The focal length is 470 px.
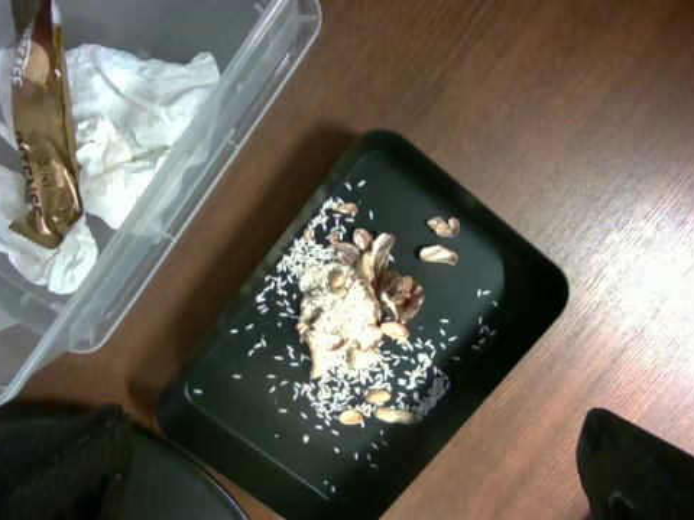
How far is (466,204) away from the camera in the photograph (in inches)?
13.15

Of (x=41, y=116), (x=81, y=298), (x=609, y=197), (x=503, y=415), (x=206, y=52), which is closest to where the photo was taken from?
(x=81, y=298)

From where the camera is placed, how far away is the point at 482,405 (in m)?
0.380

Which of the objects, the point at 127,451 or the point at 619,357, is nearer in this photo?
the point at 127,451

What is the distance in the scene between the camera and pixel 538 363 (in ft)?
1.231

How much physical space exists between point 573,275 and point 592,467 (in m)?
0.306

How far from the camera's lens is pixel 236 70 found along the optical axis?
0.815 feet

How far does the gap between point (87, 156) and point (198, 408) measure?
20.6cm

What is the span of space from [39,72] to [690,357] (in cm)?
52.1

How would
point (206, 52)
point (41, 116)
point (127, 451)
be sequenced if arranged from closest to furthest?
point (127, 451) < point (41, 116) < point (206, 52)

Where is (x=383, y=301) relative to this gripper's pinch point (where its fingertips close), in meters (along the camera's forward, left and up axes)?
(0.258, -0.027, 0.004)

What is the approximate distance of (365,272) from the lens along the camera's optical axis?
35.3 cm

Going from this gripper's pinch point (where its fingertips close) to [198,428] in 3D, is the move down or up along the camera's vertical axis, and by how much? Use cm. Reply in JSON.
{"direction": "down", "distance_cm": 9.8}

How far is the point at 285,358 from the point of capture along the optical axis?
371 mm

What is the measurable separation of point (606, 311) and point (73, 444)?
0.385m

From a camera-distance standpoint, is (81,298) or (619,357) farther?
(619,357)

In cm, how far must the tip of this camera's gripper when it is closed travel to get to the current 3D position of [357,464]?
31.9

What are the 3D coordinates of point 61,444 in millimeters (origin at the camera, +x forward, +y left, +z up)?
(75, 46, -29)

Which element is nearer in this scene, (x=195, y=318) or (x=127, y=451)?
(x=127, y=451)

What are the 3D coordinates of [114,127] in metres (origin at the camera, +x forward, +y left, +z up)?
(0.326, 0.161, 0.092)

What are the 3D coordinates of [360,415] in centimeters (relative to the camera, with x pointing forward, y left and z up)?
(37.7, -1.1, -12.5)

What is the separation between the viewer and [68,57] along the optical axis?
0.323 meters

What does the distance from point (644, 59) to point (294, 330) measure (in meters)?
0.331

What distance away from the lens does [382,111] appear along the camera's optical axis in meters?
0.347

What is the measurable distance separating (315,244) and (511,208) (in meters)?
0.151

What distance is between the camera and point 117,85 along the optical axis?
32.2 centimetres

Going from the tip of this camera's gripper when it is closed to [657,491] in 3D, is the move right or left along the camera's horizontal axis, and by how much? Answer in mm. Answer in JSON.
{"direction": "right", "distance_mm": 46}
